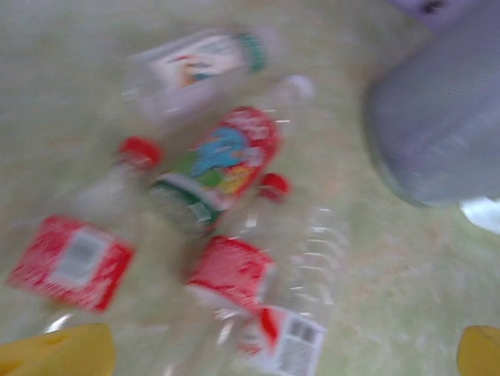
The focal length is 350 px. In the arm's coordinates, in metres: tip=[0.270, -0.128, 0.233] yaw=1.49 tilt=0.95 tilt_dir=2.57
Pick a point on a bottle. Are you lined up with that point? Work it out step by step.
Bottle: pixel (216, 172)
Going straight down, the gripper lands at: (130, 313)
Gap right in the picture ≈ 0.038 m
Gap up in the picture ≈ 0.109 m
Picture right, in the arm's axes = (cos(yaw), sin(yaw)) = (cos(1.49), sin(1.49)) = (0.081, 0.997)
Picture up, in the arm's axes = (-sin(yaw), cos(yaw)) = (-0.997, 0.081)
Move = gap right × picture right + gap up × picture up = 0.038 × (0.081, 0.997) + 0.109 × (-0.997, 0.081) = (-0.106, 0.047) m
Target = tip + move = (0.270, -0.128) + (-0.106, 0.047) = (0.164, -0.081) m
Distance to move = √((-0.106)² + 0.047²) = 0.116 m
Lined up (within 0.02 m)? 0.116 ≥ 0.02, so no
